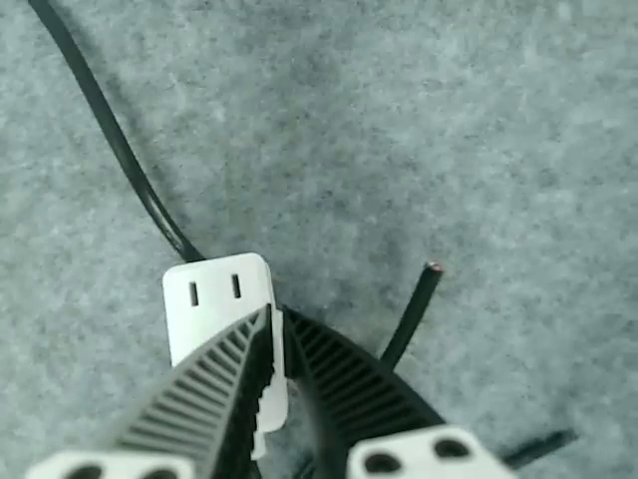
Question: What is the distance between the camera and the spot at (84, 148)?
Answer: Around 156 mm

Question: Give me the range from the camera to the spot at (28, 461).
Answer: Around 150 mm

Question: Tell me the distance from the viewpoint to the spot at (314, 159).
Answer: Around 161 mm

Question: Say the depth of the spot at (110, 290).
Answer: Around 155 mm

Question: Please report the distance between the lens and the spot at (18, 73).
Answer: Around 153 mm

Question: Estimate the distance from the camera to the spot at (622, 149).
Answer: Around 169 mm

